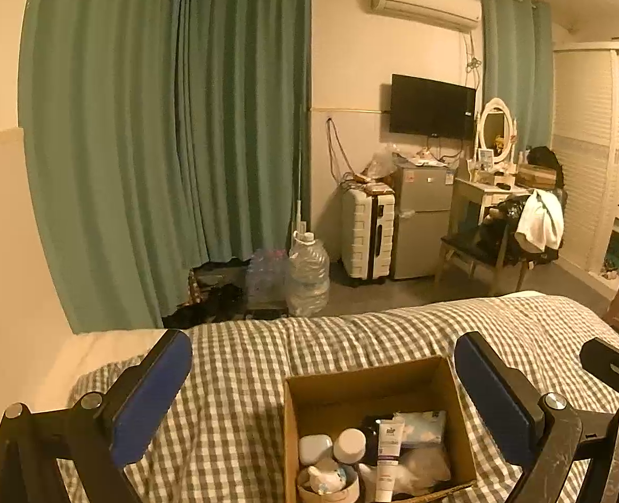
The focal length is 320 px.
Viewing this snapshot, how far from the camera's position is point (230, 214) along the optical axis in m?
2.27

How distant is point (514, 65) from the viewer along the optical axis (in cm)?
188.7

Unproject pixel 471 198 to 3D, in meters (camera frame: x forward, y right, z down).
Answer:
(2.046, 1.149, -0.375)

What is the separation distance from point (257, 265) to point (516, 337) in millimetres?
1645

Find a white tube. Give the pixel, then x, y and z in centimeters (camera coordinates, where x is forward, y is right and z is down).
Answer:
(389,458), at (33.0, 9.6, 26.0)

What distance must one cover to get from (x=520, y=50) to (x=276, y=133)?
86.87 inches

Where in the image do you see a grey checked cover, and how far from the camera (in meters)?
(241,500), 0.291 meters

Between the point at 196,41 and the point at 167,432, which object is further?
the point at 196,41

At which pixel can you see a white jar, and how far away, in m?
(350, 445), 0.330 m

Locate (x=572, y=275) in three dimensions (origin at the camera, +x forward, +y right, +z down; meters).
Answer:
(2.071, 2.272, 0.231)

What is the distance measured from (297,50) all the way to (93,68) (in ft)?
4.85

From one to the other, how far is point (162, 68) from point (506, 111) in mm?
2518

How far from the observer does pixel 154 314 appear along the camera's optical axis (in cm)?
145.0

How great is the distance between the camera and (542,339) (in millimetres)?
542

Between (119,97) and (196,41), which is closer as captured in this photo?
(119,97)

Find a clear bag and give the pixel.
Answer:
(420, 468)

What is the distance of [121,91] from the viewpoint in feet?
3.48

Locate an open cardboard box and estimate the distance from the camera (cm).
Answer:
(361, 385), 41.1 cm

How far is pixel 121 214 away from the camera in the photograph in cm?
114.6

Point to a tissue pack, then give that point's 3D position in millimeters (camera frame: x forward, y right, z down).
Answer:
[420, 427], at (346, 139, 226)

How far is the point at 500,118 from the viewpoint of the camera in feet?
6.88

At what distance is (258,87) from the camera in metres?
1.92
